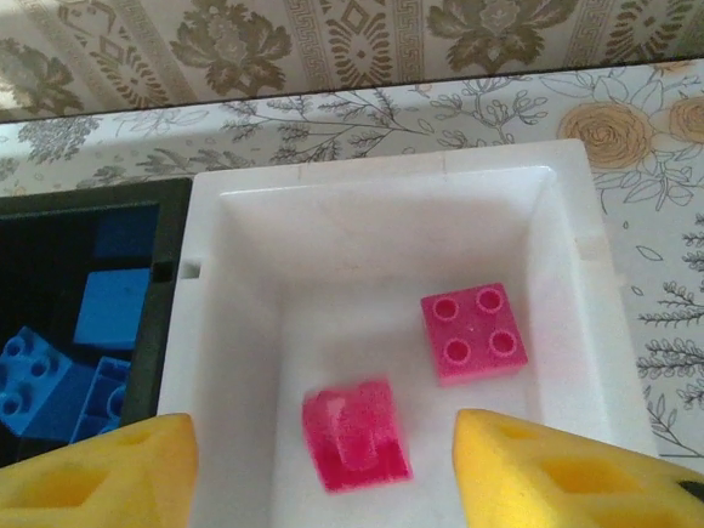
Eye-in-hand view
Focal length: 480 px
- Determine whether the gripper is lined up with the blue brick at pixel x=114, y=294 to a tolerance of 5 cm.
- No.
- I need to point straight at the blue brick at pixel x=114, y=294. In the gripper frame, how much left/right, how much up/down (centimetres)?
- Left 8.6 cm and down 2.7 cm.
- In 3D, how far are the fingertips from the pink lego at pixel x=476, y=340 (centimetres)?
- 9.7 cm.
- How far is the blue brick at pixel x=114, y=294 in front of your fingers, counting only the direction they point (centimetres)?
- 10.4 cm.
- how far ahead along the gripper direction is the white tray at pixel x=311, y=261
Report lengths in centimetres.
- 9.8 cm.
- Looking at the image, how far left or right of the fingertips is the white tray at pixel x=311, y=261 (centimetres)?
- Left 0.3 cm.
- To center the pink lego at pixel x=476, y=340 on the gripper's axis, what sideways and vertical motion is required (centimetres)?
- Right 5.7 cm and down 2.9 cm.
